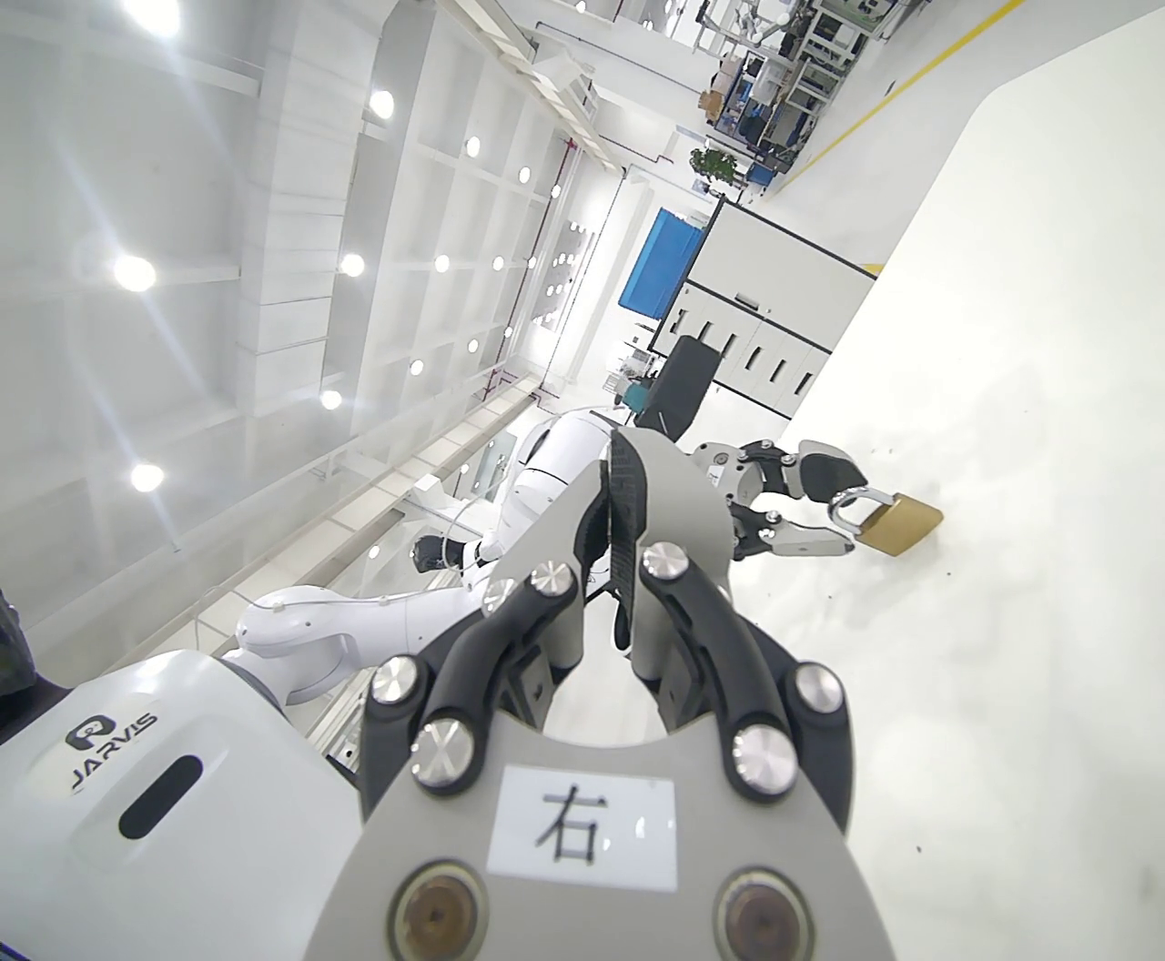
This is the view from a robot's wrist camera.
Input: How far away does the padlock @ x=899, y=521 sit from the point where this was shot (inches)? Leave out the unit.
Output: 11.1
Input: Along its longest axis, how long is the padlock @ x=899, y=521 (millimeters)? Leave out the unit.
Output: 63
